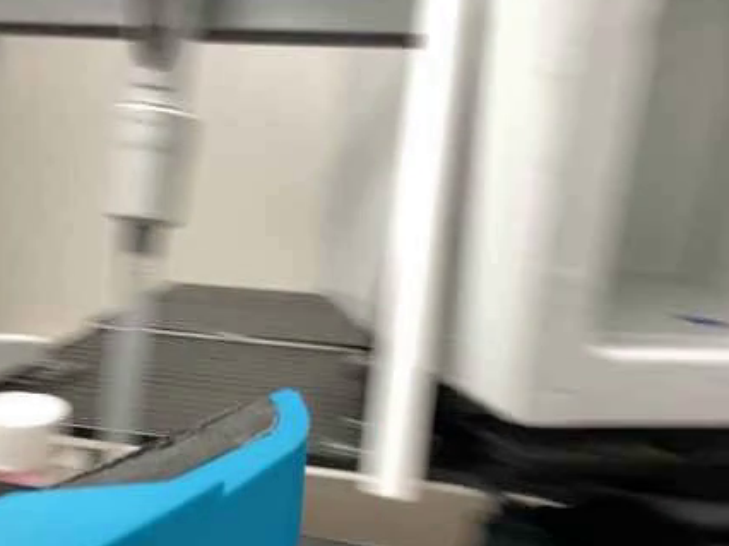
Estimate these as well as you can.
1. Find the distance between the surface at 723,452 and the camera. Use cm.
39.6 cm
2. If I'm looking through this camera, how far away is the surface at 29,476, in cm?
38.4 cm
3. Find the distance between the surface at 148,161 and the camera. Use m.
0.360 m
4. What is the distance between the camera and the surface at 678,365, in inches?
14.1 in
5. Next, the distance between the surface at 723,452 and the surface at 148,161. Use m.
0.313 m
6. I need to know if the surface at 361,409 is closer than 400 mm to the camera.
No
